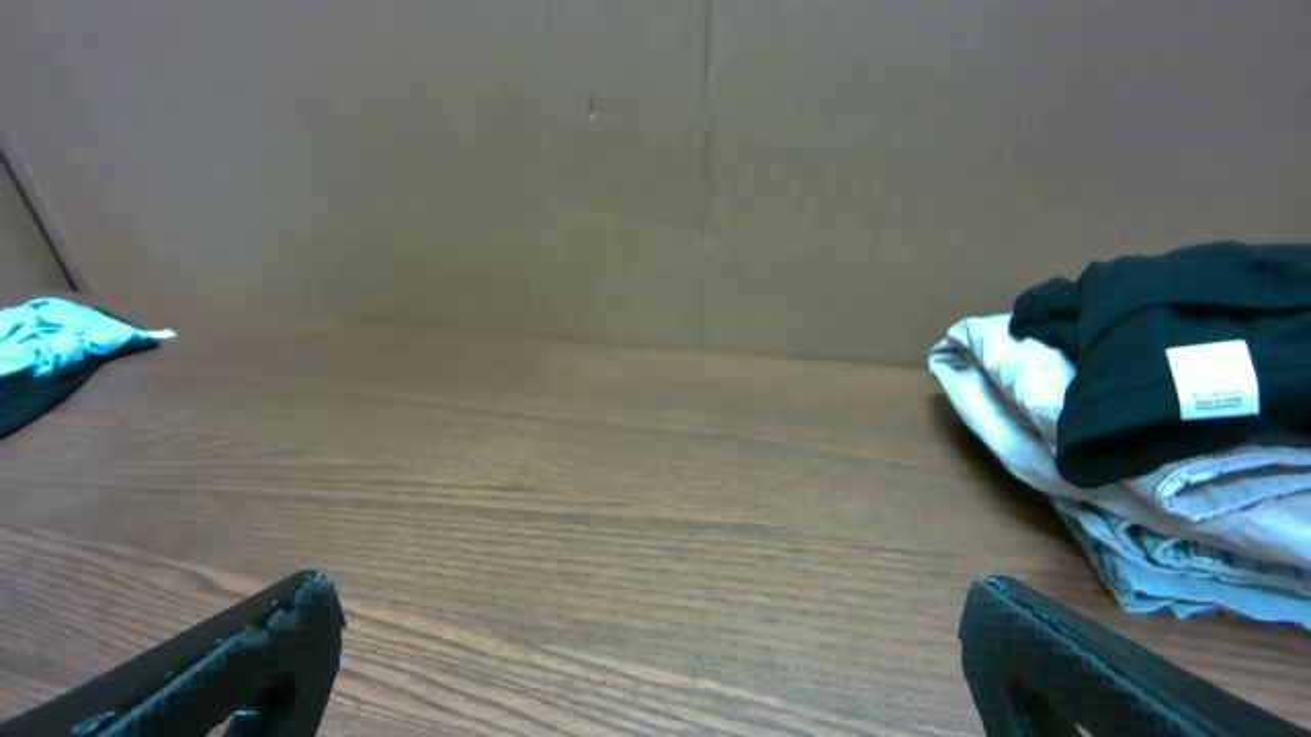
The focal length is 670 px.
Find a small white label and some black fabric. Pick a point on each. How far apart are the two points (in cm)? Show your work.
Small white label: pixel (1213, 369), depth ~ 27.6 cm
Black fabric: pixel (1213, 293), depth ~ 33.4 cm
Offset in the image plane ~ 6.3 cm
Depth offset = 33.4 - 27.6 = 5.8 cm
Distance = sqrt(offset in the image plane**2 + depth offset**2) = sqrt(6.3**2 + 5.8**2) = 8.6 cm
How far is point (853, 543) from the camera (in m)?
0.394
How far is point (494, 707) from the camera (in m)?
0.298
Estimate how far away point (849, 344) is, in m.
0.615
